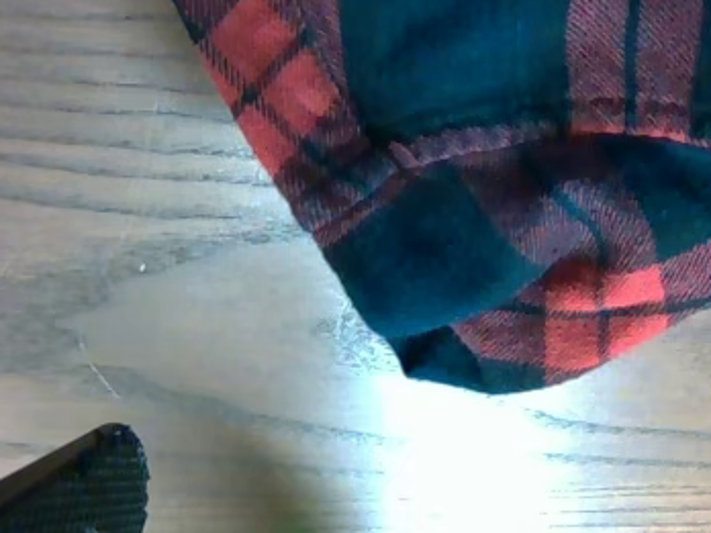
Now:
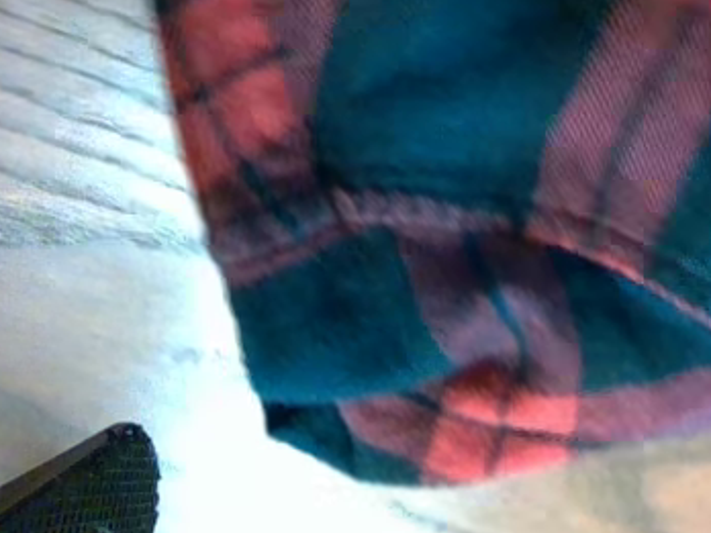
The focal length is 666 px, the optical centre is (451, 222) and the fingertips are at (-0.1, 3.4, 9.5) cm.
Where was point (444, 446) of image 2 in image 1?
[557, 343]
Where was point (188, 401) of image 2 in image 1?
[339, 368]
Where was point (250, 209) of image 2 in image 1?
[322, 180]
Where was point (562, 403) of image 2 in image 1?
[648, 274]
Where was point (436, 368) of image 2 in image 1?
[525, 274]
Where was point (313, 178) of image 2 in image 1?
[366, 139]
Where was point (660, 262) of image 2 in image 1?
[704, 118]
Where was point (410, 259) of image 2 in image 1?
[474, 186]
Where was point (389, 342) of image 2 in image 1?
[476, 262]
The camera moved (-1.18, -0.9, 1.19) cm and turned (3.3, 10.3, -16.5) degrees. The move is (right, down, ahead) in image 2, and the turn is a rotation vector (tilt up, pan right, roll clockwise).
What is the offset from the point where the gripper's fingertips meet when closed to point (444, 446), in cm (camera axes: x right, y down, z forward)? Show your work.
Same point in image 1: (557, 343)
Lens distortion: small
Corrected for the turn = (557, 343) rotated by (-3.3, -10.3, 16.5) degrees = (394, 390)
Disparity in y = 390 - 446 = -56 px
Pixels from centre = 390 - 222 = 168 px
Depth = (focal length · move down - pixels from centre · move ahead) / disparity = (666 · (-0.9) - 168 · 1.19) / (-56) = (-599.4 - 199.92) / (-56) = -799.32 / (-56) = 14.3 cm
Right of the camera = (x - centre x) · depth / focal length = (444 - 451) · 14.3 / 666 = -0.2 cm
Down from the camera = (y - centre y) · depth / focal length = (446 - 222) · 14.3 / 666 = 4.8 cm
From the fingertips = (right, down, depth) - fingertips = (-0.2, 4.8, 14.3) - (-0.1, 3.4, 9.5) = (-0.1, 1.4, 4.8) cm
Between the fingers? no
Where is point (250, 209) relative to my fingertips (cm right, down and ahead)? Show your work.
Same point in image 1: (322, 180)
Lens distortion: small
Corrected for the turn = (322, 180) rotated by (-3.3, -10.3, 16.5) degrees = (207, 163)
Disparity in y = 163 - 209 = -46 px
Pixels from centre = 163 - 222 = -59 px
Depth = (focal length · move down - pixels from centre · move ahead) / disparity = (666 · (-0.9) - (-59) · 1.19) / (-46) = (-599.4 - (-70.21)) / (-46) = -529.19 / (-46) = 11.5 cm
Right of the camera = (x - centre x) · depth / focal length = (250 - 451) · 11.5 / 666 = -3.5 cm
Down from the camera = (y - centre y) · depth / focal length = (209 - 222) · 11.5 / 666 = -0.2 cm
From the fingertips = (right, down, depth) - fingertips = (-3.5, -0.2, 11.5) - (-0.1, 3.4, 9.5) = (-3.4, -3.6, 2.0) cm
Between the fingers? no
